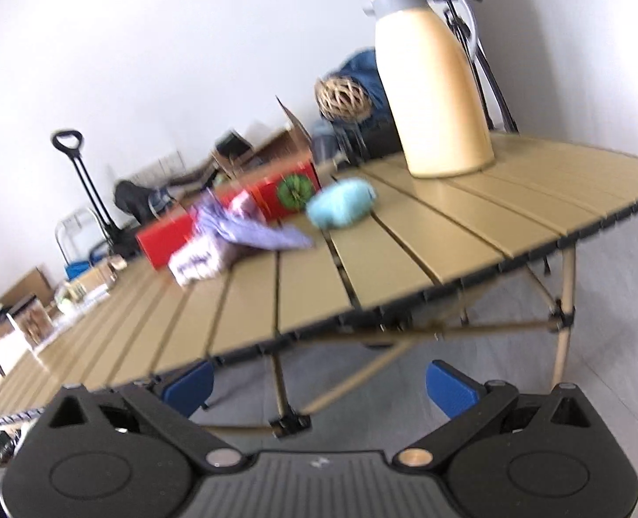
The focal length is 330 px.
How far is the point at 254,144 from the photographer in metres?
1.092

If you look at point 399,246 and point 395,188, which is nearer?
point 399,246

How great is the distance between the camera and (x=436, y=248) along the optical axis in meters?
0.256

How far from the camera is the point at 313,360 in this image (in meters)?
0.947

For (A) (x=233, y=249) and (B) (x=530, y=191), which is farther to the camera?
(A) (x=233, y=249)

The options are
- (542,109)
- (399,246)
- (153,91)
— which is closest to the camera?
(399,246)

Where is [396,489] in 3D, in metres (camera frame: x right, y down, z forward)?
(0.013, 0.039, 0.044)

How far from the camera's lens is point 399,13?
352 mm

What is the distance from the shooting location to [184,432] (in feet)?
0.198

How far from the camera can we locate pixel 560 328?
340mm

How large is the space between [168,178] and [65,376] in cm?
108.6

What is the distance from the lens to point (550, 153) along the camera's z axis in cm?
39.1

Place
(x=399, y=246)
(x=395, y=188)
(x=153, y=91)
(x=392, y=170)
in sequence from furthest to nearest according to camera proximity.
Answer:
1. (x=153, y=91)
2. (x=392, y=170)
3. (x=395, y=188)
4. (x=399, y=246)

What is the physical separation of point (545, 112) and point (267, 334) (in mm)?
2648

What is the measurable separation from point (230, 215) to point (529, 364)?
722 millimetres

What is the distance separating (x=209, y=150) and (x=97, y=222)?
590 millimetres

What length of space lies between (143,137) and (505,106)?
1.439m

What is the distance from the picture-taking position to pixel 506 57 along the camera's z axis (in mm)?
1723

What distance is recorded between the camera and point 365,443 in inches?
24.58

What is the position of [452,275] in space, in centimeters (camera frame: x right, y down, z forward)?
(9.3, 1.1, 21.4)

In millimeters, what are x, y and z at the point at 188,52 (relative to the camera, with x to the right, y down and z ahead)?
(-520, -837, 1038)

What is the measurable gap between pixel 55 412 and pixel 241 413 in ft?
2.898

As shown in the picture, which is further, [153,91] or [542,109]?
[542,109]
